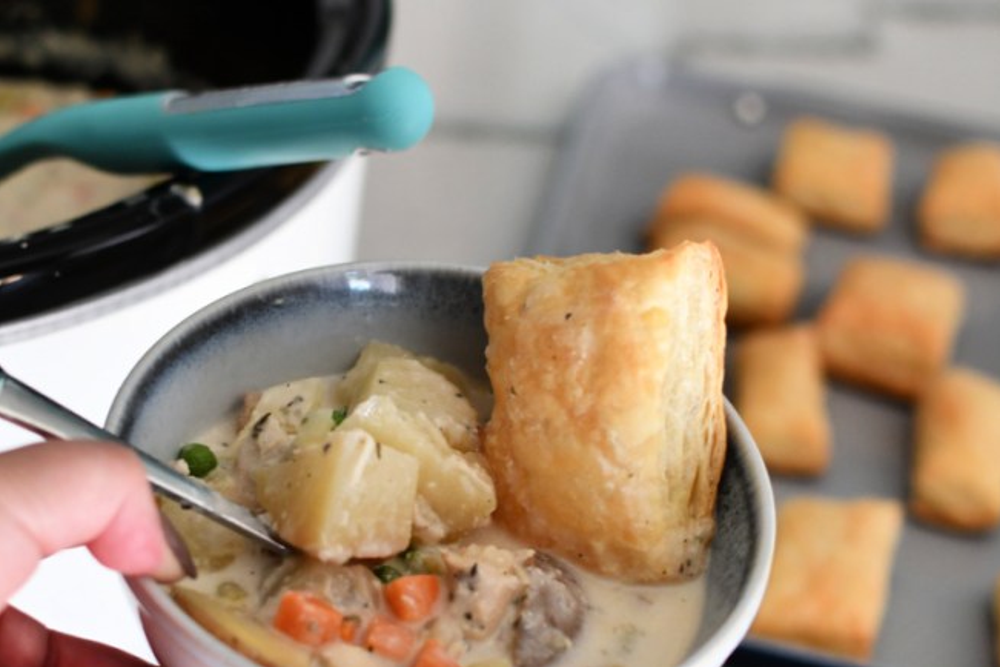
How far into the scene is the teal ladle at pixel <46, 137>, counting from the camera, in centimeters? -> Approximately 73.0 cm.
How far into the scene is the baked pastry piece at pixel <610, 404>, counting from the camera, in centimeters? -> Approximately 52.7 cm.
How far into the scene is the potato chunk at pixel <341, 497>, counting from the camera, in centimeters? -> Approximately 51.1 cm.
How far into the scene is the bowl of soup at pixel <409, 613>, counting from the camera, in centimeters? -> Approximately 51.5 cm.
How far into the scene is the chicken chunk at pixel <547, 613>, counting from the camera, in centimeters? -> Approximately 51.5 cm.
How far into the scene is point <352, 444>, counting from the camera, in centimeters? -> Approximately 51.2 cm.
